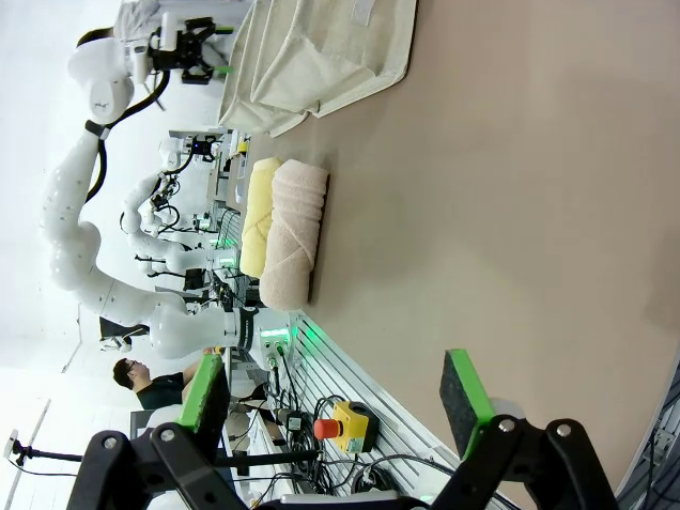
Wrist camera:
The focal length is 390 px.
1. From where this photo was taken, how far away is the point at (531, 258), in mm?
234
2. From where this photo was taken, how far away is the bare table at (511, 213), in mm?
251
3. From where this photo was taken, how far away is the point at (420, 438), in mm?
535
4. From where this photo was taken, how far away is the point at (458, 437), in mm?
115
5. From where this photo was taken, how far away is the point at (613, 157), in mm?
179
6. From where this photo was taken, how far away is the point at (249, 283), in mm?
2116
